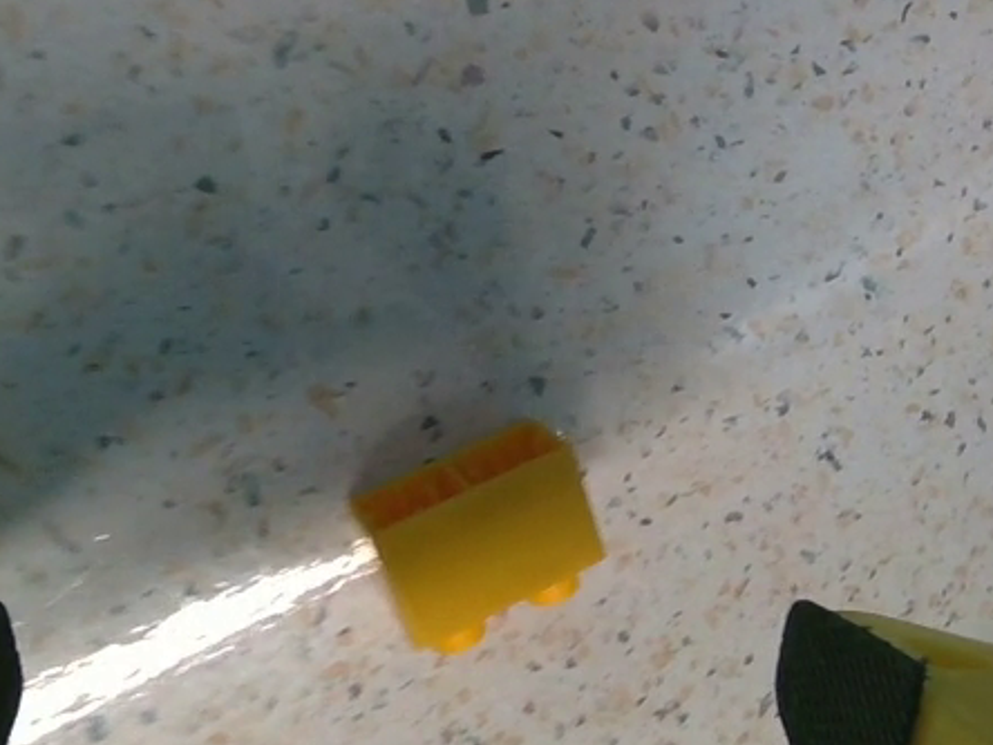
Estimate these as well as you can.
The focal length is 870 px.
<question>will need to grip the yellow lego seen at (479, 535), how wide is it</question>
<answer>0.030 meters</answer>
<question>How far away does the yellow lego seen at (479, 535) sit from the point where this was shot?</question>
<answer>0.120 meters</answer>
